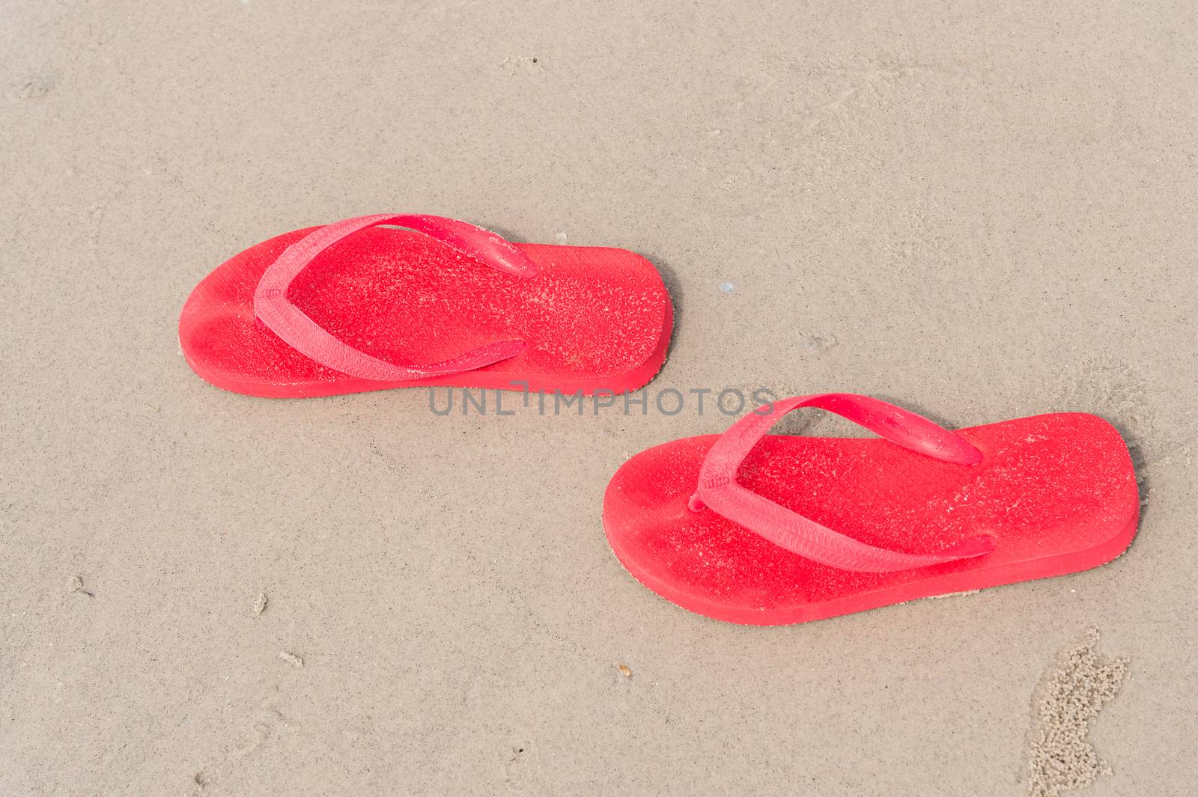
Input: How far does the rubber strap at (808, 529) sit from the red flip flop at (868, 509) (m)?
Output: Somewhere around 0.058 m.
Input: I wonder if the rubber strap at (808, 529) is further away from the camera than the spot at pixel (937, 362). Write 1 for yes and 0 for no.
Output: 0
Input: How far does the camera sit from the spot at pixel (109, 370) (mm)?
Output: 790 mm.
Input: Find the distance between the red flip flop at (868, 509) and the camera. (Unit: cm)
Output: The camera is 70.8 cm from the red flip flop at (868, 509).
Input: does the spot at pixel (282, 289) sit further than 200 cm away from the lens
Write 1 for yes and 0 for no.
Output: 0
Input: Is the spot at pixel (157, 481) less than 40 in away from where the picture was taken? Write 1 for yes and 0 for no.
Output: 1
